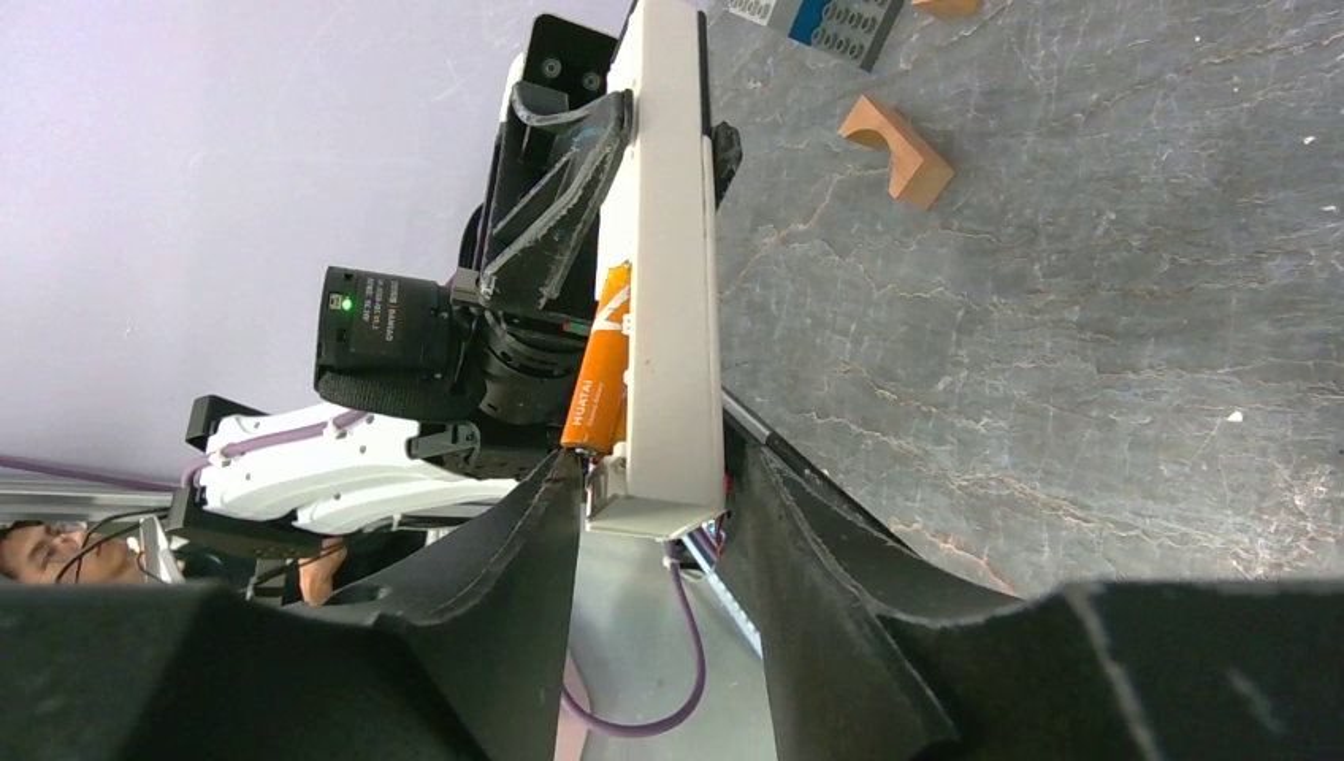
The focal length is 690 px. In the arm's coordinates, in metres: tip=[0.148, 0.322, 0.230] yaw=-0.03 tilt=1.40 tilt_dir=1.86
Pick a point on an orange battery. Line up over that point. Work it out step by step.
Orange battery: pixel (599, 389)
Going straight down, the gripper lands at: (1185, 518)
Error right in the image ≈ -0.001 m
Error up in the image ≈ 0.015 m
Image right, in the arm's axes = (cos(yaw), sin(yaw)) = (cos(-0.03), sin(-0.03)) = (1.000, -0.030)
Image up, in the arm's axes = (-sin(yaw), cos(yaw)) = (0.030, 1.000)
Move = error right × image right + error up × image up = -0.001 × (1.000, -0.030) + 0.015 × (0.030, 1.000) = (-0.001, 0.015) m
Target = tip + move = (0.148, 0.322) + (-0.001, 0.015) = (0.147, 0.337) m
Distance to move = √((-0.001)² + 0.015²) = 0.015 m
Lined up already (within 0.02 m)? 0.015 < 0.02, so yes
